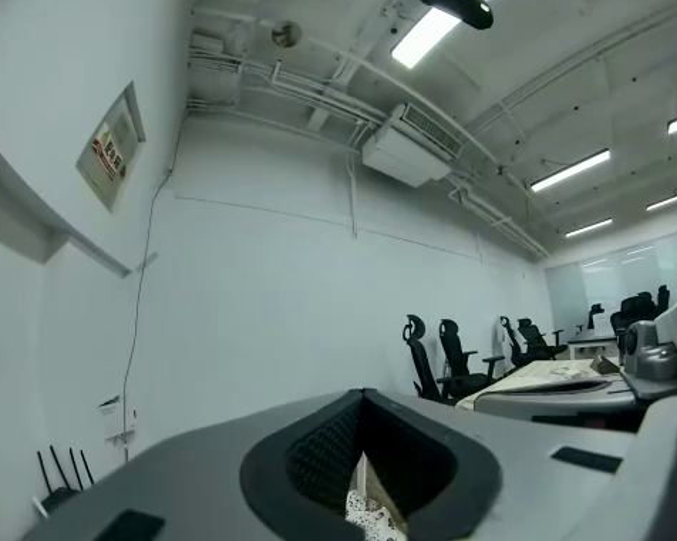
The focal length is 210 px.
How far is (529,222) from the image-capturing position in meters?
3.854

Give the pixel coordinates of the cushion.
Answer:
(376,538)

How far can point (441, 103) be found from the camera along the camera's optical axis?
1827 millimetres

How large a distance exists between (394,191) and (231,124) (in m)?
1.867

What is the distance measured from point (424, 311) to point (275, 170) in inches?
80.74

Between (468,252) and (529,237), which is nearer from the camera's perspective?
(468,252)

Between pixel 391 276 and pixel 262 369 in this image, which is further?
pixel 391 276

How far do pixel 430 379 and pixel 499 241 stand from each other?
384.5 cm

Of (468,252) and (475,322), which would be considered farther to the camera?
(468,252)

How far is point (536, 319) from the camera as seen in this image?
3792mm

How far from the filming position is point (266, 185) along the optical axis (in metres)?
1.768

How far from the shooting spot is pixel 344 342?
1.704 m

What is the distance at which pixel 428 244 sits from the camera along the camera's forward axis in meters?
2.512

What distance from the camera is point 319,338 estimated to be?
5.340 feet

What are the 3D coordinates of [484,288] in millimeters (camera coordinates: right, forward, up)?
(2245, 2884, -247)

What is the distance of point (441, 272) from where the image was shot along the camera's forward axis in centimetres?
249.4

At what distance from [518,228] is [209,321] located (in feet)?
14.722

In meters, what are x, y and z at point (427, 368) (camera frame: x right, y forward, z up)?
(0.521, 1.124, -0.574)
